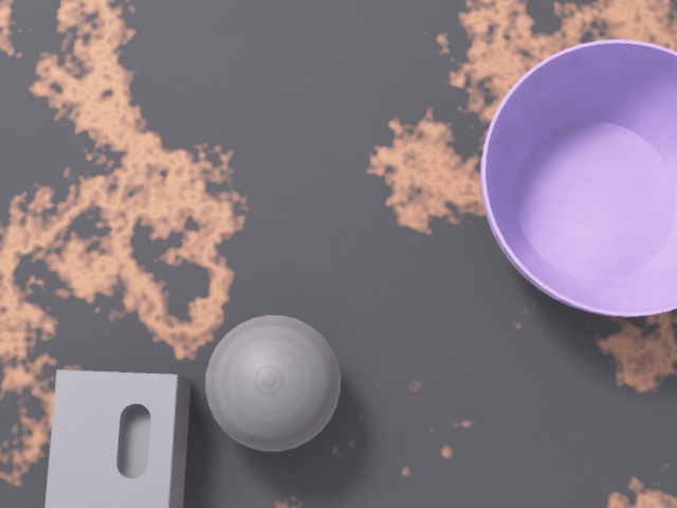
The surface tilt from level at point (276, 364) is 13 degrees.
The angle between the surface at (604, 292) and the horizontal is 54 degrees.
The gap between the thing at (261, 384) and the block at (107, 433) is 1.3 centimeters.
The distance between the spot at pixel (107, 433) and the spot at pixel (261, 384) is 8.1 centimeters.
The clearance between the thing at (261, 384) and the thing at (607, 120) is 9.7 centimeters.
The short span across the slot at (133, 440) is 1.5 centimeters.
